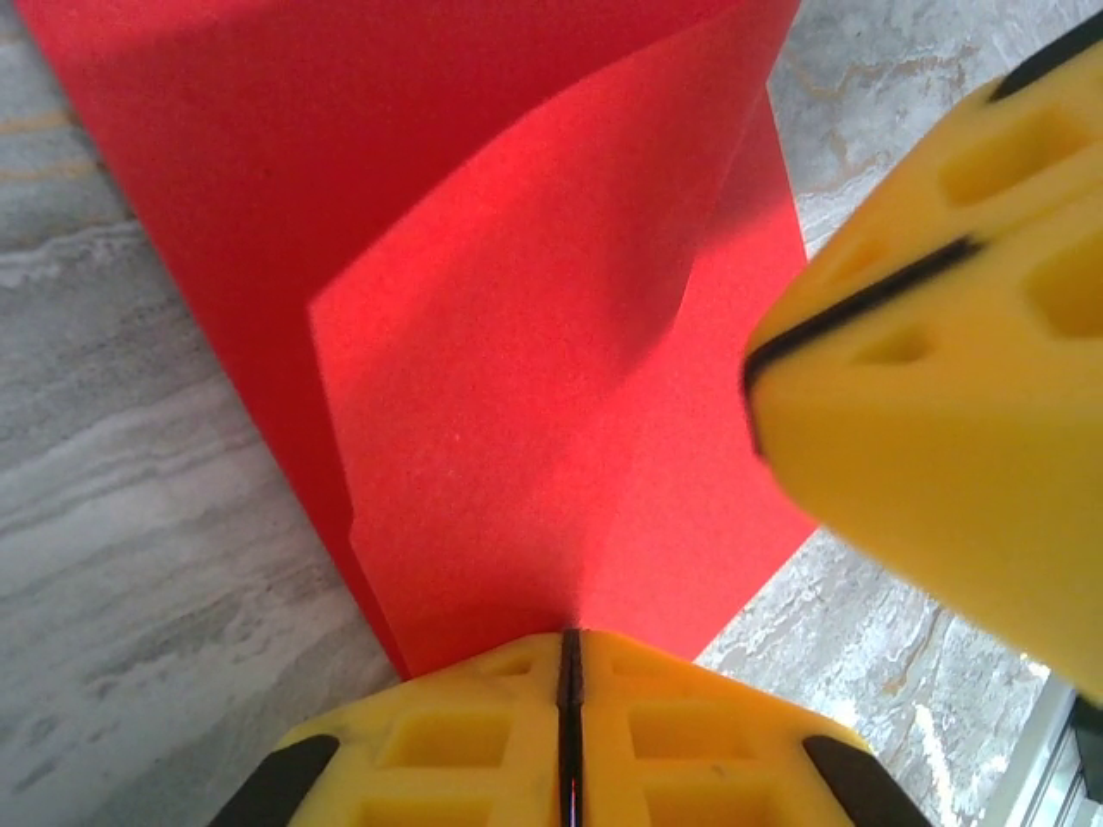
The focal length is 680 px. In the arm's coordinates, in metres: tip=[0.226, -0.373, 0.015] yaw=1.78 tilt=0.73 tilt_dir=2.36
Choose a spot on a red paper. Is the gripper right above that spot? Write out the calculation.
Red paper: pixel (431, 219)
Spot straight below the gripper: (558, 662)
Error right in the image ≈ -0.019 m
Error up in the image ≈ 0.058 m
Image right, in the arm's axes = (cos(yaw), sin(yaw)) = (cos(1.78), sin(1.78)) = (-0.208, 0.978)
Image up, in the arm's axes = (-sin(yaw), cos(yaw)) = (-0.978, -0.208)
Move = error right * image right + error up * image up = -0.019 * (-0.208, 0.978) + 0.058 * (-0.978, -0.208) = (-0.053, -0.031) m
Goal = tip + move = (0.226, -0.373) + (-0.053, -0.031) = (0.173, -0.404) m
Distance to move = sqrt((-0.053)^2 + (-0.031)^2) = 0.061 m
Lined up (within 0.02 m)? 0.061 >= 0.02, so no
